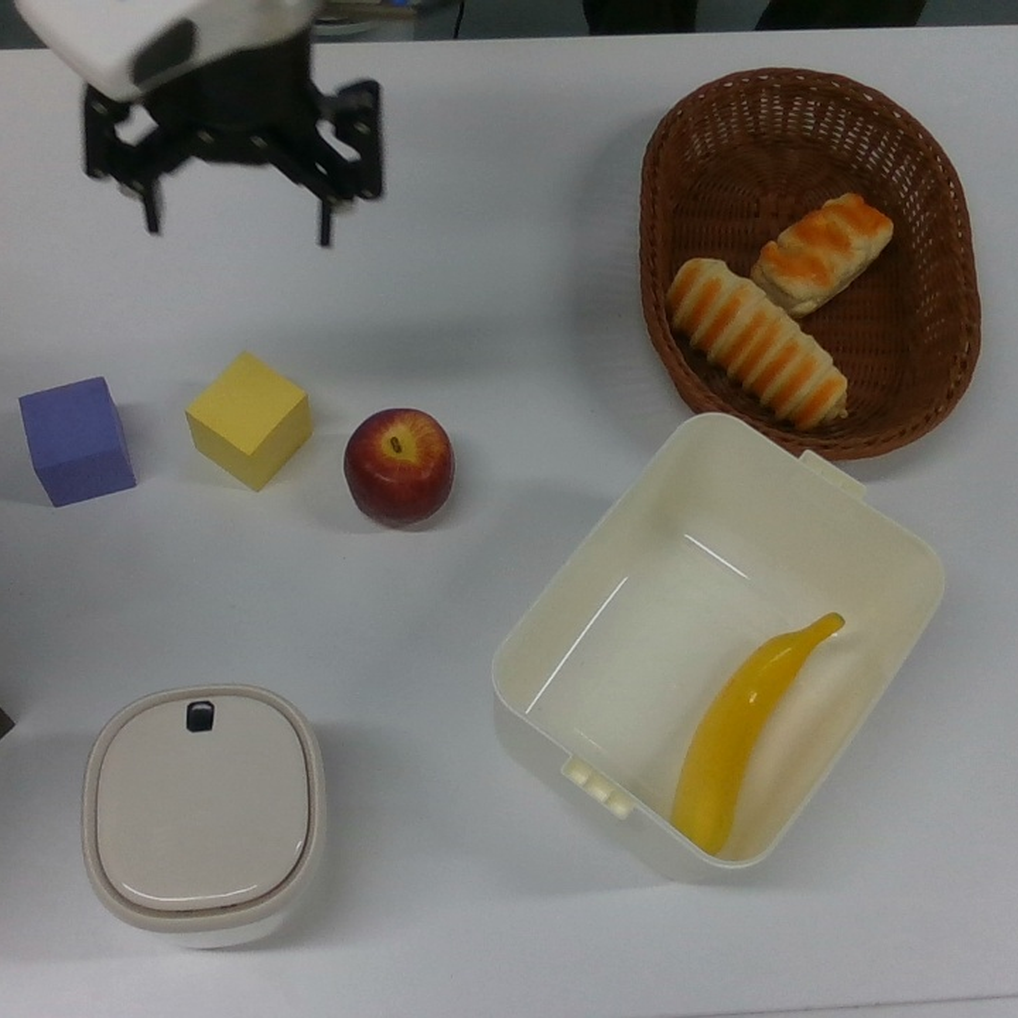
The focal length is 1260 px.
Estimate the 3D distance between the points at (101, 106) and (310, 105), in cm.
9.9
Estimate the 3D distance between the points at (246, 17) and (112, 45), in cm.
6.0
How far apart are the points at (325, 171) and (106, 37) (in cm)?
18.5
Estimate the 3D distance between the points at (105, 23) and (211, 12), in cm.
4.2
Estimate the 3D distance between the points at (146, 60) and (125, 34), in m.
0.017
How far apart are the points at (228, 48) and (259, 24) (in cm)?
2.5
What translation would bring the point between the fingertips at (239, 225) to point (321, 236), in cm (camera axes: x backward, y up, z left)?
1.1, -0.9, -4.6
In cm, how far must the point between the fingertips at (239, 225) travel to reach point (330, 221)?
5.3
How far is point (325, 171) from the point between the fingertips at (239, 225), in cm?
6.6
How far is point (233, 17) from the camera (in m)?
0.508
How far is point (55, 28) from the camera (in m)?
0.491
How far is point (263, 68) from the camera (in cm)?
55.1
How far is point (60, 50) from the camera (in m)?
0.496
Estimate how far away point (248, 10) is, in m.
0.511
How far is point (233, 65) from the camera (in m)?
0.544
